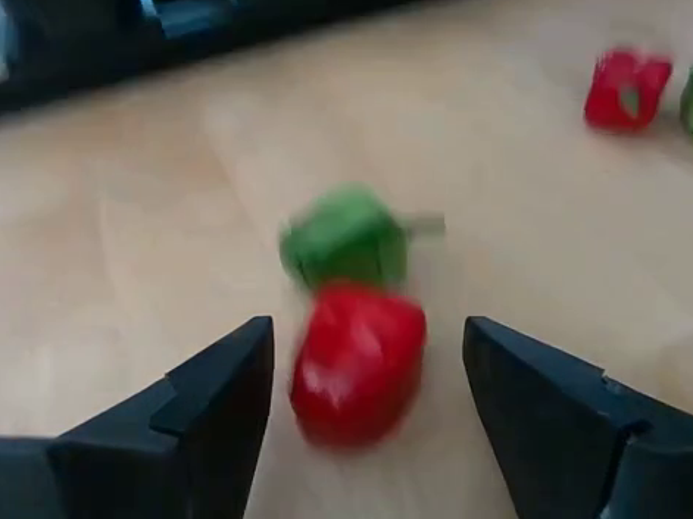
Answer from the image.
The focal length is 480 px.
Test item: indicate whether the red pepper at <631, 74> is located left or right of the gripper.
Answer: The red pepper at <631, 74> is positioned to the gripper's right.
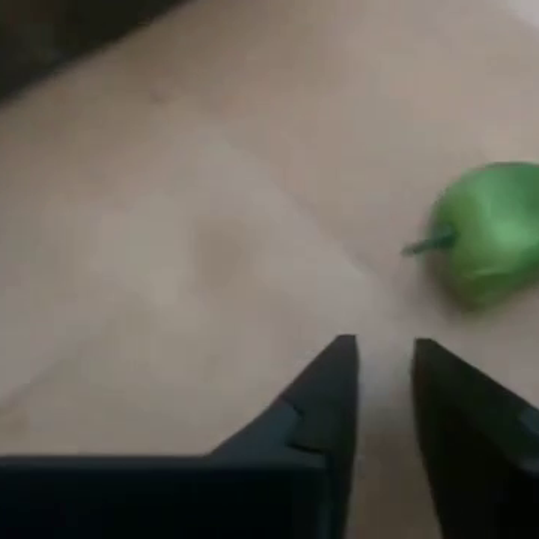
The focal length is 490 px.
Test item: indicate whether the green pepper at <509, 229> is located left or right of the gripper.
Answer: The green pepper at <509, 229> is positioned to the gripper's right.
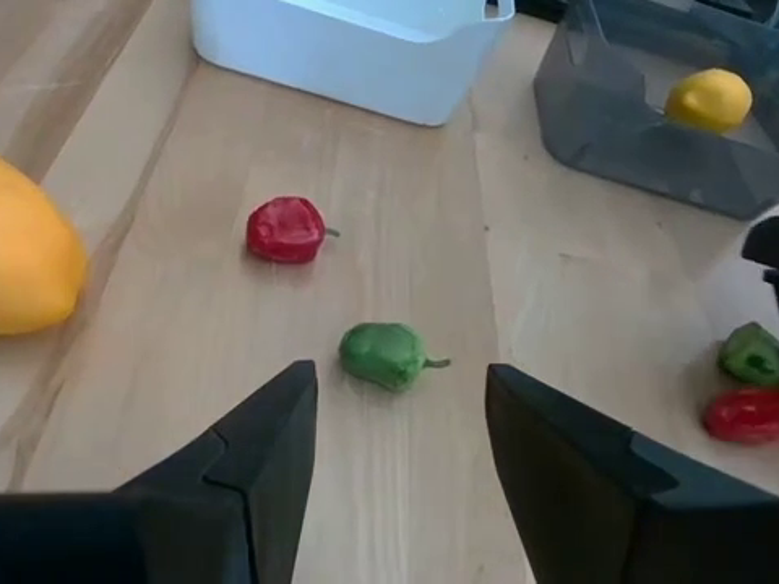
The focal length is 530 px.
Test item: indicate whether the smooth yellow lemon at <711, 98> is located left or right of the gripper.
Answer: The smooth yellow lemon at <711, 98> is positioned to the gripper's right.
